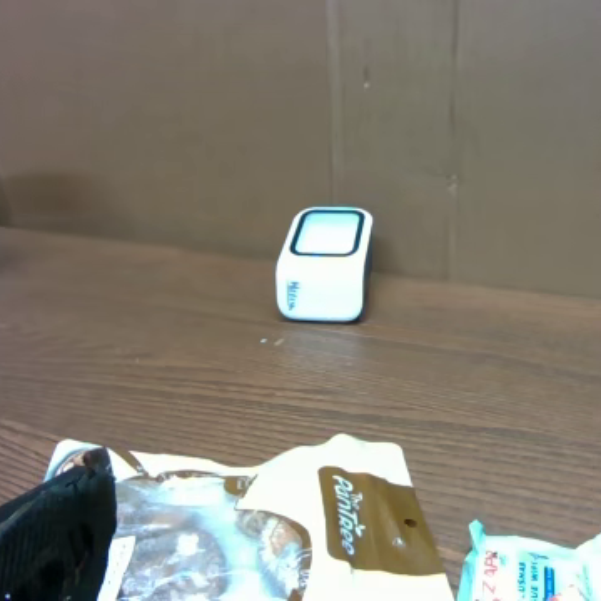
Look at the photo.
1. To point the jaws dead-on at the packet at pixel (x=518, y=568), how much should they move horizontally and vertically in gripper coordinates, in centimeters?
6.9 right; 15.6 down
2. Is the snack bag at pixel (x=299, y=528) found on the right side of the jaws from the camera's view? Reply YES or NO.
NO.
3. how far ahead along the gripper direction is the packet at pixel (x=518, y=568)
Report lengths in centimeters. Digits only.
11.1
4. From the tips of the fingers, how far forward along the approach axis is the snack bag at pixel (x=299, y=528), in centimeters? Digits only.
13.6
